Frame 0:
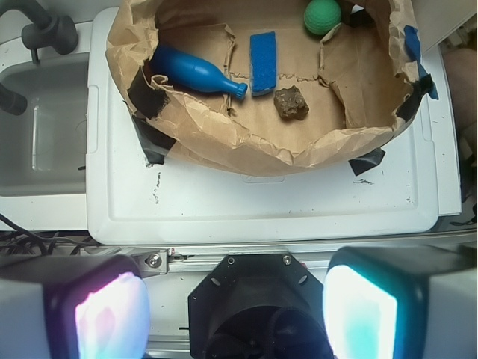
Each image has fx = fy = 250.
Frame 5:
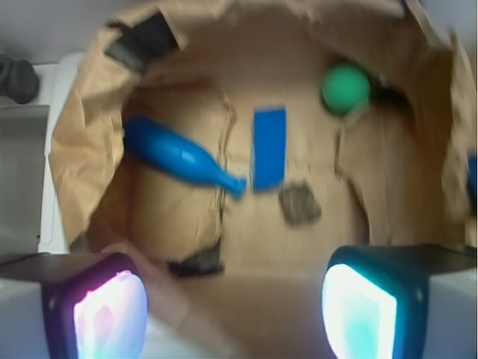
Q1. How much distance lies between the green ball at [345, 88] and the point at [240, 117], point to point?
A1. 9.5 cm

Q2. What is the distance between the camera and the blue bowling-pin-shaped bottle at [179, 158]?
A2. 20.1 cm

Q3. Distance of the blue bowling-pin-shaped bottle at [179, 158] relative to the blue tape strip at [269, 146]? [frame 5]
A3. 7.5 cm

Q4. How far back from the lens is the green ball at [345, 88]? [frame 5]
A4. 20.5 cm

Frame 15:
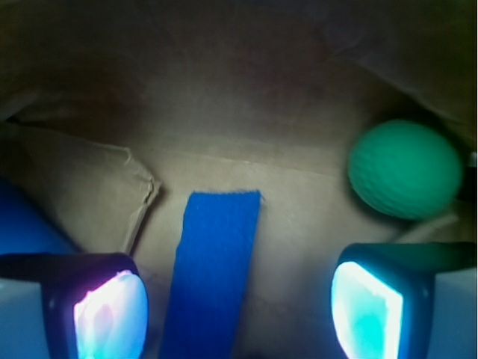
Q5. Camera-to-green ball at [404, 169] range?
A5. 8.4 cm

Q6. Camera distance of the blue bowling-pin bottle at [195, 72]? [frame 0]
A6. 25.9 cm

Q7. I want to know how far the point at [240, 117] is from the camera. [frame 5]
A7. 23.1 cm

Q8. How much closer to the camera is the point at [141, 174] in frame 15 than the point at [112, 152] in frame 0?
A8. 16.5 cm

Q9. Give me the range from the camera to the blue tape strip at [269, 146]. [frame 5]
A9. 20.8 cm

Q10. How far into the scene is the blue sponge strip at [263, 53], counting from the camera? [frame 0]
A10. 26.3 cm

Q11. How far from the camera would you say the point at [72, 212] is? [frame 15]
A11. 11.5 cm

